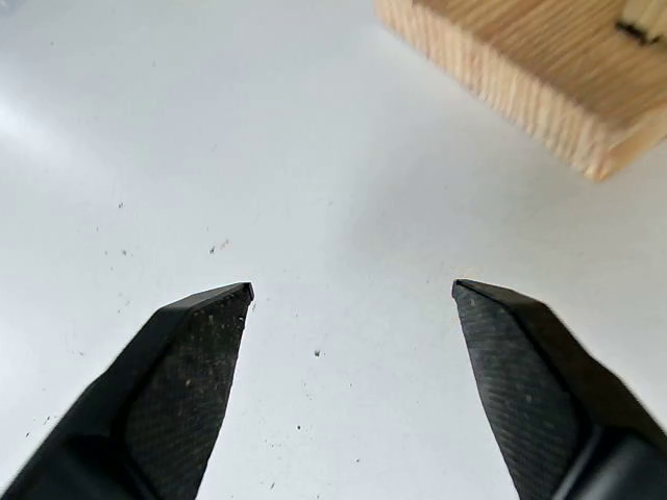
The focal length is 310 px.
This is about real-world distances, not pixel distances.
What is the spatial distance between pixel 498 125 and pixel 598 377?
0.437 feet

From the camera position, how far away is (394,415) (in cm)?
12.0

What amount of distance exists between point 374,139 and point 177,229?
116 mm

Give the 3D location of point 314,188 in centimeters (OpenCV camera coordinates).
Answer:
(-1.5, -4.2, 16.3)

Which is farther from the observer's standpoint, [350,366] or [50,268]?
[50,268]

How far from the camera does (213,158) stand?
18.3 cm

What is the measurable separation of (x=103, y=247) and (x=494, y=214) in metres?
0.20

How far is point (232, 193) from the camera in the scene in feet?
0.56

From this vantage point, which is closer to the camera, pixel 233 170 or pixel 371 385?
pixel 371 385

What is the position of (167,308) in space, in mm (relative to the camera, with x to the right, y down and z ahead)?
(-39, 9, 70)

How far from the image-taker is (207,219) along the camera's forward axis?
6.64 inches

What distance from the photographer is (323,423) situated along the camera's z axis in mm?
126

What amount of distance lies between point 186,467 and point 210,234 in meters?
0.12

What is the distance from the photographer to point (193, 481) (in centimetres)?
6.6

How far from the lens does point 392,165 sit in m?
0.16

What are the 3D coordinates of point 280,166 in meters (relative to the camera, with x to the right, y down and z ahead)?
(-0.034, -0.056, 0.171)

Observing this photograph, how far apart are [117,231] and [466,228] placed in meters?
0.19

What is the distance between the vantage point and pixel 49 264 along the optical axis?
0.599ft

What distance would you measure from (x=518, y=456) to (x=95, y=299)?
195mm

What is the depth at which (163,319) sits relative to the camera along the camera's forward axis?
6.7 cm
